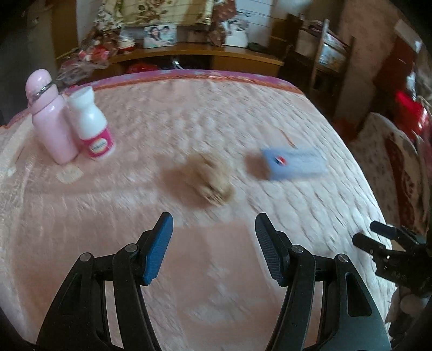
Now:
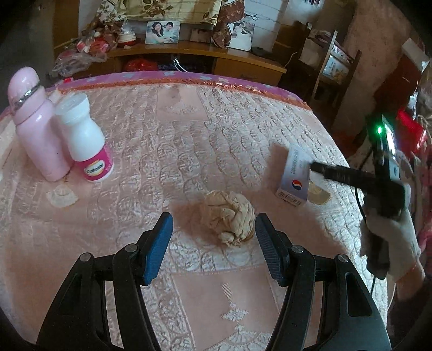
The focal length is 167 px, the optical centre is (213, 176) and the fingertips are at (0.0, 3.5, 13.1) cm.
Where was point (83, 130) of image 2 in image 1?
[89, 113]
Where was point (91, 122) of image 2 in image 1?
[95, 108]
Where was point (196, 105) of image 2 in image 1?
[188, 95]
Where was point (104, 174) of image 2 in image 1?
[106, 151]
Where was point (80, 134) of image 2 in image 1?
[85, 117]
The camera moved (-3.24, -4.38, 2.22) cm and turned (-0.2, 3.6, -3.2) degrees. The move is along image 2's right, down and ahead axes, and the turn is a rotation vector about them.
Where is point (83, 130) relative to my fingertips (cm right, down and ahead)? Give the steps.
In image 1: (89, 113)
Lens distortion: too large to triangulate
Estimated depth ~ 12.5 cm
Right of the camera ~ -13.1 cm
Down from the camera ~ -4.7 cm
Offset = (right, down, depth) - fingertips = (-13.1, -4.7, 12.5) - (0.0, 3.5, 13.1) = (-13.1, -8.2, -0.6) cm
Would closing now pinch that exact spot? no
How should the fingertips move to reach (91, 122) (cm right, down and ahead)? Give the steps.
In image 1: (95, 108)
Lens distortion: too large to triangulate
Estimated depth ~ 13.4 cm
Right of the camera ~ -12.9 cm
Down from the camera ~ -5.7 cm
Offset = (right, down, depth) - fingertips = (-12.9, -5.7, 13.4) - (0.0, 3.5, 13.1) = (-12.9, -9.2, 0.3) cm
Would closing now pinch that exact spot? no
